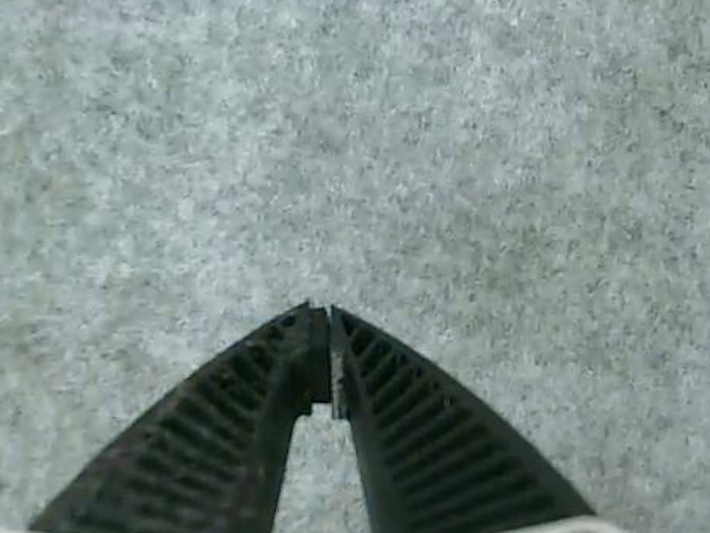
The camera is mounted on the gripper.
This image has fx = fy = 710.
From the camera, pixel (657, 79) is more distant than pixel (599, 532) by 11.7 cm.
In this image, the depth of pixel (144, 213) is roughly 17.2 cm.
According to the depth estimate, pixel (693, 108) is 20.0 cm from the camera.
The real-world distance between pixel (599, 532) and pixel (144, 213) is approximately 12.8 cm.
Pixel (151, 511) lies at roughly 8.6 cm from the camera.
